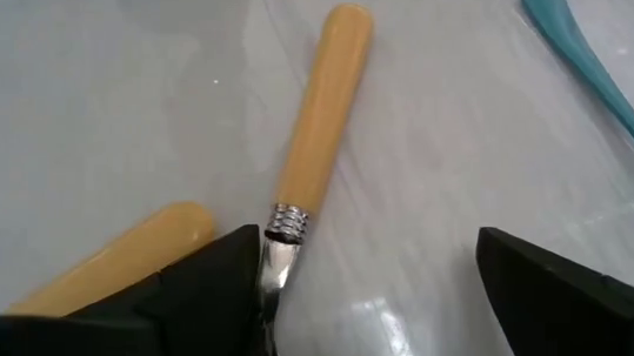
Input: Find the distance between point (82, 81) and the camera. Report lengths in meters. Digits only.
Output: 0.129
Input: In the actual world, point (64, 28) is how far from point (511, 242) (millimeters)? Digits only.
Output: 161
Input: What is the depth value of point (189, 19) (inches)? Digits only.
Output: 5.7
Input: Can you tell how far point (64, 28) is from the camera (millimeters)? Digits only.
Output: 139
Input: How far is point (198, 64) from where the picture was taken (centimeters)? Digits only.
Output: 13.4
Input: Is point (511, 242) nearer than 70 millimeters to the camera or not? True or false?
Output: false
